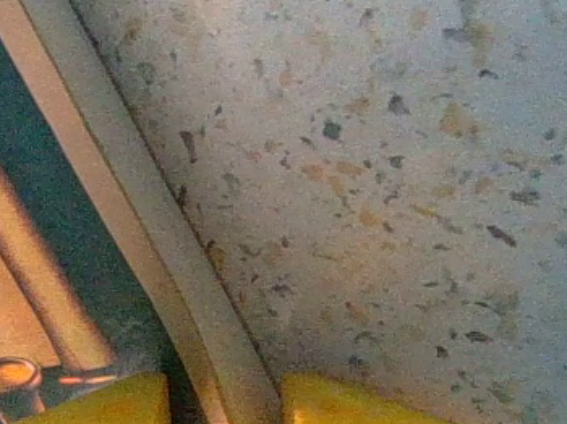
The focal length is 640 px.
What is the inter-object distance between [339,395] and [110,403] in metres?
0.029

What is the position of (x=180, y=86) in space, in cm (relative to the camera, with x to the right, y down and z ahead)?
(-1.4, -1.7, 8.4)

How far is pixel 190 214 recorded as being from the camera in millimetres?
94

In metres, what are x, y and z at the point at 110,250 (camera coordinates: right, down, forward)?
(-0.024, 0.005, 0.085)

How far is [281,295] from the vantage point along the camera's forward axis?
93mm

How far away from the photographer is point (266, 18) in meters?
0.074

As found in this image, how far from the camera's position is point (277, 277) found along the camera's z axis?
0.301 feet

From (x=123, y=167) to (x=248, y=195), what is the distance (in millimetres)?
18

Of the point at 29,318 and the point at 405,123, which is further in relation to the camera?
the point at 29,318

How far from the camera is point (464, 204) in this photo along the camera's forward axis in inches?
2.92

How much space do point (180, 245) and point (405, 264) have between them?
0.096ft

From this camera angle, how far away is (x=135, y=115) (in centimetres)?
9.0

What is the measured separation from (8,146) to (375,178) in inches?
1.95

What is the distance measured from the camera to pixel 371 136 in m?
0.075

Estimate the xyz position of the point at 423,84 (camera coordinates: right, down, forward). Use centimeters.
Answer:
(1.5, -1.4, 7.0)

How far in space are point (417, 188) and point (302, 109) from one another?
0.054 ft

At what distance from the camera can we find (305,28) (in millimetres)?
73

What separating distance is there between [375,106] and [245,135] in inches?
0.72

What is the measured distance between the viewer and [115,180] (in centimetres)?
7.9
